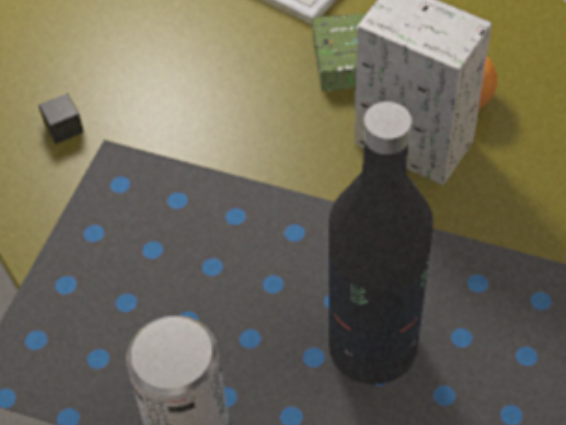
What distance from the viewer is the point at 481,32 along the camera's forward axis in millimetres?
992

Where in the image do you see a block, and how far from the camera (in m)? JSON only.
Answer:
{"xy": [62, 117], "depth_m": 1.125}

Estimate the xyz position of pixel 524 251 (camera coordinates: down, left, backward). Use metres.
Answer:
(0.035, -0.217, -1.059)

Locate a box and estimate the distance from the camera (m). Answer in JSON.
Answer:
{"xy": [424, 75], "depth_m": 1.000}

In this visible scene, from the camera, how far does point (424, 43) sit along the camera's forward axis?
98.7cm

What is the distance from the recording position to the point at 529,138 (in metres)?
1.133

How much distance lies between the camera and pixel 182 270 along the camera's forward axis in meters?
1.057

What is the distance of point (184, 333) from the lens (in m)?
0.882

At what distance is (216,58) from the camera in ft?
3.945

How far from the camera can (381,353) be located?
94.2 centimetres

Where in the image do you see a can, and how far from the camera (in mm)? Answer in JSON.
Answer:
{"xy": [179, 386], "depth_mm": 857}

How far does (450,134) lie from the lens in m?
1.041
